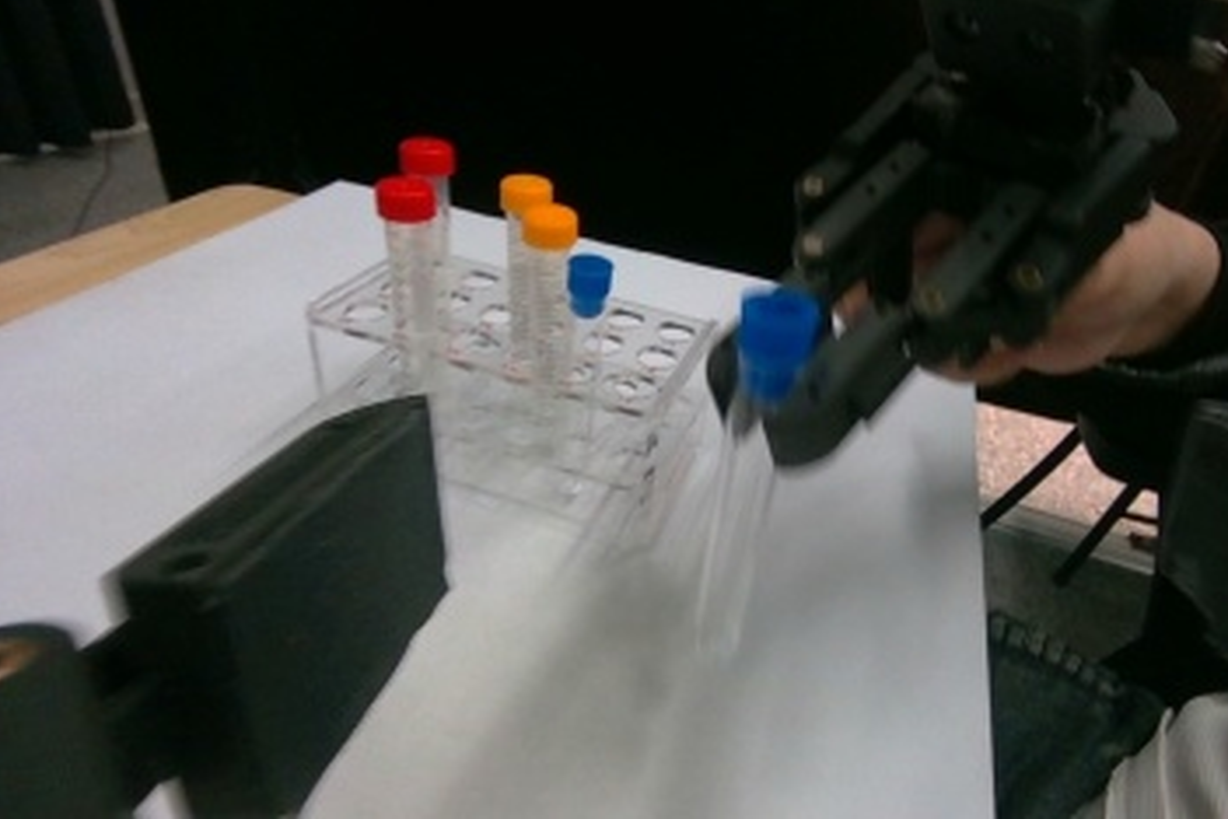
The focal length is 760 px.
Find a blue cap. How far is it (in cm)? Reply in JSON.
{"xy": [778, 313], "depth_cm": 16.1}
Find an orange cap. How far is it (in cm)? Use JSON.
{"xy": [523, 187], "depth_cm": 31.6}
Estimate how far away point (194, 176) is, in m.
1.312
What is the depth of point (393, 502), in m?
0.076
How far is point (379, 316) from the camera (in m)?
0.315
